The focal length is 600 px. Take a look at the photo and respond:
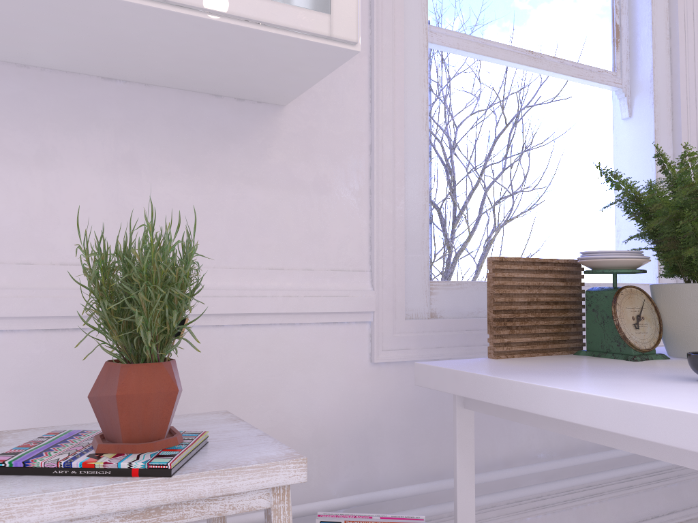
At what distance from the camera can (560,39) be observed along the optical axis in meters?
2.19

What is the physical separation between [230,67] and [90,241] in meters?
0.47

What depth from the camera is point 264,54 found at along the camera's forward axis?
1182 mm

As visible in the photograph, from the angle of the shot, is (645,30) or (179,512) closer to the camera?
(179,512)

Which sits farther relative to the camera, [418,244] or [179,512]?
[418,244]

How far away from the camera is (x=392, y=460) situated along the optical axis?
1.61 meters

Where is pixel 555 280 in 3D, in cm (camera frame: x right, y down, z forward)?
(51, 5, 149)

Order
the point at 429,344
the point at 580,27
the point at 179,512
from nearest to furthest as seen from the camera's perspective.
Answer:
1. the point at 179,512
2. the point at 429,344
3. the point at 580,27

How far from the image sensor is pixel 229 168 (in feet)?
4.70

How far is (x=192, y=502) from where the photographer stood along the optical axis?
0.80 meters

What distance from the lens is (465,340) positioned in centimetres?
173

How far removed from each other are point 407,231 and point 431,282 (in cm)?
16

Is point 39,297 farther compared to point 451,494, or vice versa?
point 451,494

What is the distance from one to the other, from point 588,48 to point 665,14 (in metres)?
0.35

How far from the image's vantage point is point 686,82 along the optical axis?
2283 mm

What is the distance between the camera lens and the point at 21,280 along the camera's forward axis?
1212 millimetres

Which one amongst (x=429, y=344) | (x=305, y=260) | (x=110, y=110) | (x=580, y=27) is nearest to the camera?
(x=110, y=110)

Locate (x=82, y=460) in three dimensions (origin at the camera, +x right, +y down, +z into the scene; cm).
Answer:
(-34, 26, 78)

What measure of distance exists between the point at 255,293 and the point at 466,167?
8.04 ft

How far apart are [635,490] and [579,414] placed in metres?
1.36

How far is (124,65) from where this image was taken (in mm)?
1236

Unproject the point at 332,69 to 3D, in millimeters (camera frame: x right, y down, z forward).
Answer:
(-33, -400, 1256)

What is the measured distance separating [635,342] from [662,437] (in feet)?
2.02
